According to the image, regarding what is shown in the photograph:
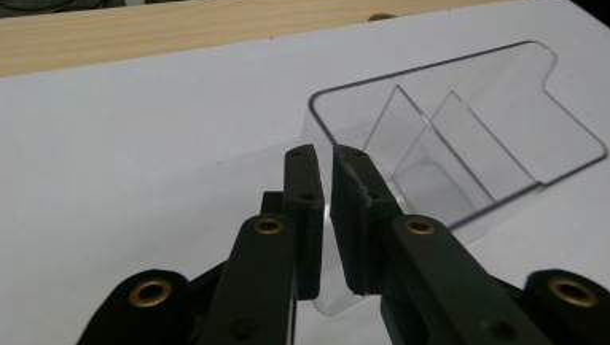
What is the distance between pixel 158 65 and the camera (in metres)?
0.26

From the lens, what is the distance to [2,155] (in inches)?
7.75

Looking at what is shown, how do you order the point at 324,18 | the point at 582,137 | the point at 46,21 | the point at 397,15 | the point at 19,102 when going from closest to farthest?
the point at 582,137 < the point at 19,102 < the point at 46,21 < the point at 324,18 < the point at 397,15

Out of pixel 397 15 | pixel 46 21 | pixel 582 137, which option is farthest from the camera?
pixel 397 15

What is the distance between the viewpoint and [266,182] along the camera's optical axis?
0.22 metres

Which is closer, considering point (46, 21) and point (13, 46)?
point (13, 46)

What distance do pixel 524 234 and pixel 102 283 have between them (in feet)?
0.83

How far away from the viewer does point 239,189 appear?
0.21 meters

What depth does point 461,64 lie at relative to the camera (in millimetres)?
156

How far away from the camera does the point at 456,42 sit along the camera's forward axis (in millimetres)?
336

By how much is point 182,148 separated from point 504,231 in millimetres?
215

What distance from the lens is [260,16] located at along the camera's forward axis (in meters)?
0.34

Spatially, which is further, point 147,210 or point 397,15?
point 397,15

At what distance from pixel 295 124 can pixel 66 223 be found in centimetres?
15.0

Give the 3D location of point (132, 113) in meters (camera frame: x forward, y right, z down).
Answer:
(0.228, -0.115, -0.039)

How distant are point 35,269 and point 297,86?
7.79 inches

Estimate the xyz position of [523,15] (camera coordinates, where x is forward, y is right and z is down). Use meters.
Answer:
(0.387, 0.244, -0.177)

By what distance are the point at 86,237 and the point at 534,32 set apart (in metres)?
0.45

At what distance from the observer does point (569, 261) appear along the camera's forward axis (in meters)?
0.22

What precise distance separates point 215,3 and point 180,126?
0.18m

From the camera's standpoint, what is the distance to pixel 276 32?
13.08 inches

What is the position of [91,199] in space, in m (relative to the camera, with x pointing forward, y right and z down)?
(0.192, -0.120, 0.015)

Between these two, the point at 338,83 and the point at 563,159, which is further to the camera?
the point at 338,83
